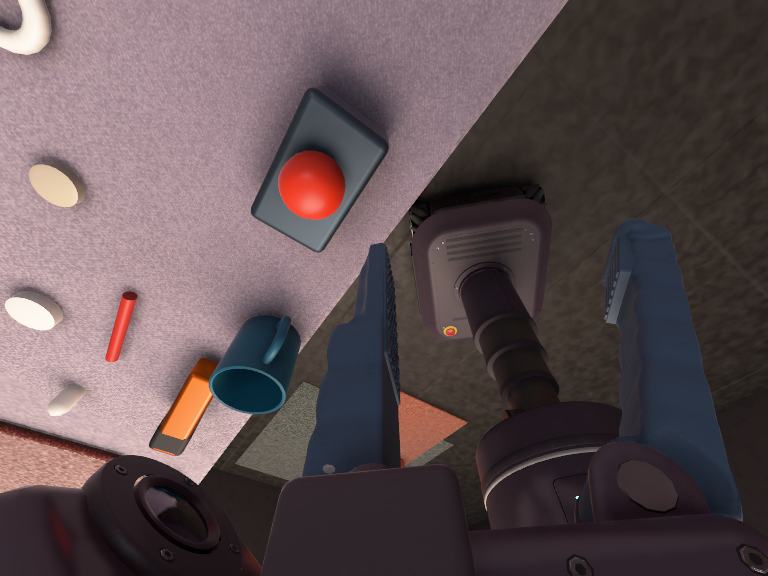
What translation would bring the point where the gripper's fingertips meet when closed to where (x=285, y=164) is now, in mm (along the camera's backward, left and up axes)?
(-59, 85, 87)

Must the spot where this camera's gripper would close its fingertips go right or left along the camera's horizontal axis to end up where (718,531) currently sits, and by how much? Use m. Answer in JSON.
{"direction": "right", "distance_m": 0.055}

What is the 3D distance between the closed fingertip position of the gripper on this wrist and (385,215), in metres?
0.166

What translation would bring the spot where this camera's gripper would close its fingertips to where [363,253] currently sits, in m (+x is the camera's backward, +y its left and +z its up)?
(-0.180, 0.029, 0.028)

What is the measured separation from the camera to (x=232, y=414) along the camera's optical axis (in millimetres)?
571

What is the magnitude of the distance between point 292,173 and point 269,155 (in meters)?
0.091

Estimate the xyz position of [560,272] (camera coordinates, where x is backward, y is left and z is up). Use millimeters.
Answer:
(-1235, -680, 60)

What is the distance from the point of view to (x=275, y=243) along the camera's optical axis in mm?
377

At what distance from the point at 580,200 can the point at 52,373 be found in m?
1.384

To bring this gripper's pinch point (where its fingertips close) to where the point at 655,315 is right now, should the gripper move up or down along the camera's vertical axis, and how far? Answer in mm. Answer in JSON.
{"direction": "down", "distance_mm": 23}

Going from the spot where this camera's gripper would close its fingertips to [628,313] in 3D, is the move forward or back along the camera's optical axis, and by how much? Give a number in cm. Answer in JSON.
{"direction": "back", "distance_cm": 6.8}

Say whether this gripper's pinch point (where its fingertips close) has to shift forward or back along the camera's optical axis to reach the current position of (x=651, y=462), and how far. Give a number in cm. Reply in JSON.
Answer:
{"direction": "back", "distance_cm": 12.5}

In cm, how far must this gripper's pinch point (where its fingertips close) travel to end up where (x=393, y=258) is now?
101.1

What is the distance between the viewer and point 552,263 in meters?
1.213

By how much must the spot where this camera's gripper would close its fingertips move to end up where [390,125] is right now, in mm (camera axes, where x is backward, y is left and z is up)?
(-101, -1, 141)

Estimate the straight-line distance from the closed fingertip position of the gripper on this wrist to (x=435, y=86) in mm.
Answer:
190

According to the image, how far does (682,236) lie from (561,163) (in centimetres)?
56.5

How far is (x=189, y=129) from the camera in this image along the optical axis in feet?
1.012

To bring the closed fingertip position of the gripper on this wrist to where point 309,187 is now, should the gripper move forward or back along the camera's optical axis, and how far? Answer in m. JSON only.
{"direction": "forward", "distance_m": 0.051}

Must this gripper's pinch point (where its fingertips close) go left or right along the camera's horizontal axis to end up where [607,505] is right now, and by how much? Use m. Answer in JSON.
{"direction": "right", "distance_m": 0.046}
